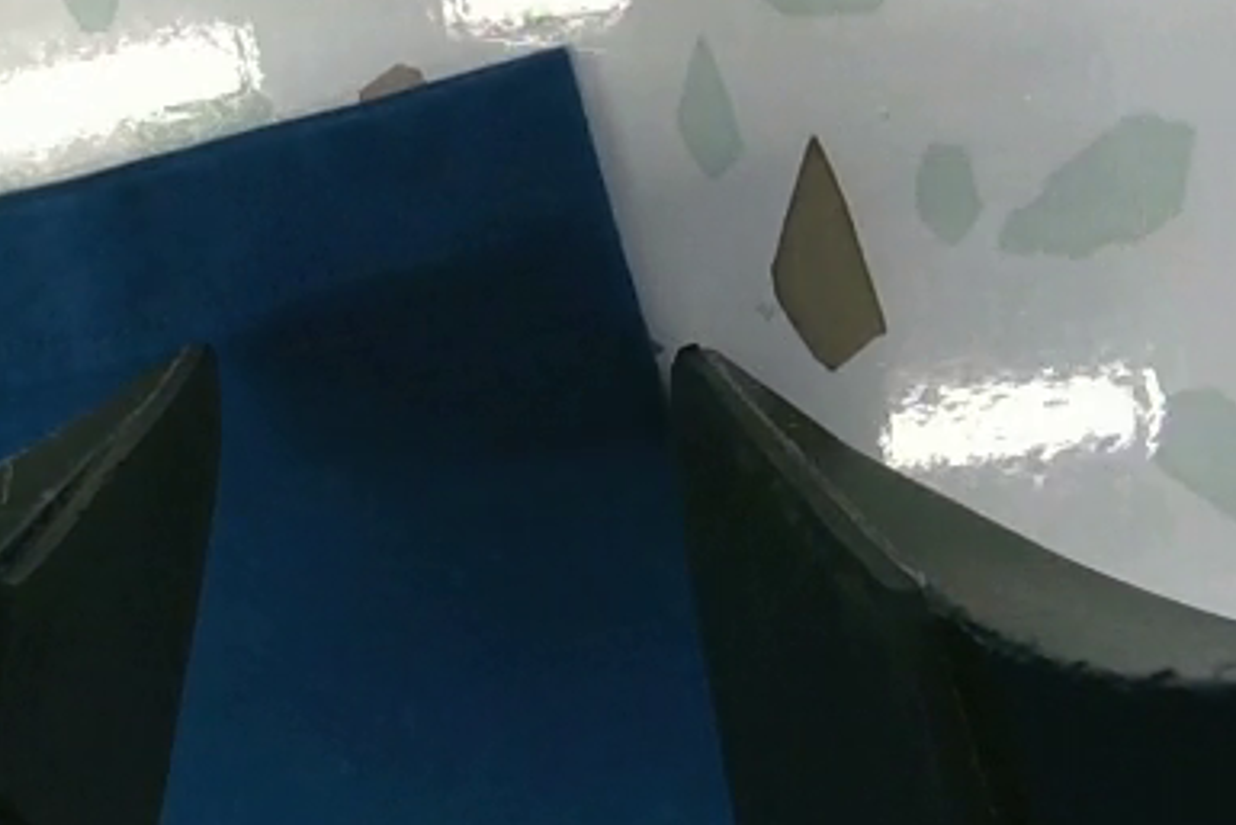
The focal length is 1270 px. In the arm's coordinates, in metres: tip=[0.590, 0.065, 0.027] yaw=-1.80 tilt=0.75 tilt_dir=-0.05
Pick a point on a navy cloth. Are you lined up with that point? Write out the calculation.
Navy cloth: pixel (444, 772)
Where the gripper would land if lowered vertically: (451, 364)
Error right in the picture ≈ -0.001 m
Error up in the picture ≈ -0.057 m
Picture right, in the arm's axes = (cos(yaw), sin(yaw)) = (cos(-1.80), sin(-1.80)) = (-0.227, -0.974)
Picture up, in the arm's axes = (-sin(yaw), cos(yaw)) = (0.974, -0.227)
Move = error right × picture right + error up × picture up = -0.001 × (-0.227, -0.974) + (-0.057) × (0.974, -0.227) = (-0.055, 0.014) m
New position = tip + move = (0.590, 0.065) + (-0.055, 0.014) = (0.535, 0.079) m
Distance to move = √((-0.055)² + 0.014²) = 0.057 m
Lined up (within 0.02 m)? 0.057 ≥ 0.02, so no
